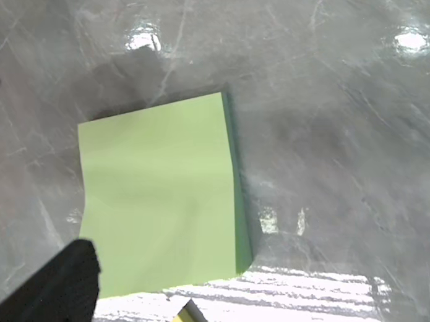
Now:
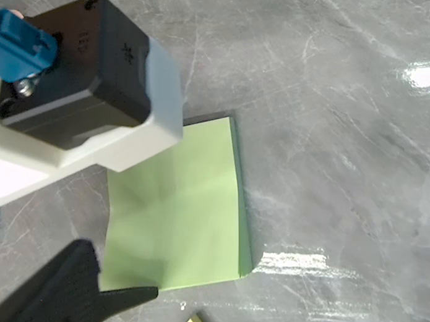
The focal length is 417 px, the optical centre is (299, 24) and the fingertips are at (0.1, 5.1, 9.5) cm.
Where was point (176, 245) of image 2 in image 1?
[162, 235]
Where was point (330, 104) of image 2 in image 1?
[341, 79]
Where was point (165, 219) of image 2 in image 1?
[150, 206]
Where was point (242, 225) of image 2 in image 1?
[238, 214]
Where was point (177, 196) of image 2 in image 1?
[164, 181]
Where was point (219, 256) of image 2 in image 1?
[212, 250]
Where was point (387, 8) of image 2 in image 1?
out of view
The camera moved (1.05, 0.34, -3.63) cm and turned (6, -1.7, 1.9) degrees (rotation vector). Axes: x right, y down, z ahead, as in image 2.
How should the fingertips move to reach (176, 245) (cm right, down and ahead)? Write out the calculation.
In image 1: (162, 235)
Lens distortion: small
Corrected for the turn = (162, 235) rotated by (-6, 1.7, -1.9) degrees = (176, 295)
Parallax in y = 295 - 245 = 50 px
Pixels from centre = 295 - 24 = 271 px
Depth = (focal length * move down - pixels from centre * move ahead) / parallax = (417 * 0.34 - 271 * (-3.63)) / 50 = (141.78 - (-983.73)) / 50 = 1125.51 / 50 = 22.5 cm
Right of the camera: about -6.7 cm
Down from the camera: about 11.2 cm
Offset = (right, down, depth) - fingertips = (-6.7, 11.2, 22.5) - (0.1, 5.1, 9.5) = (-6.8, 6.1, 13.0) cm
Between the fingers? no
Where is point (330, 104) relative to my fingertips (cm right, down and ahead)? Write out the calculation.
In image 1: (341, 79)
Lens distortion: small
Corrected for the turn = (341, 79) rotated by (-6, 1.7, -1.9) degrees = (357, 123)
Parallax in x = 357 - 330 = 27 px
Pixels from centre = 357 - 299 = 58 px
Depth = (focal length * move right - pixels from centre * move ahead) / parallax = (417 * 1.05 - 58 * (-3.63)) / 27 = (437.85 - (-210.54)) / 27 = 648.39 / 27 = 24.0 cm
Right of the camera: about 1.8 cm
Down from the camera: about 4.3 cm
Offset = (right, down, depth) - fingertips = (1.8, 4.3, 24.0) - (0.1, 5.1, 9.5) = (1.7, -0.8, 14.5) cm
Between the fingers? no
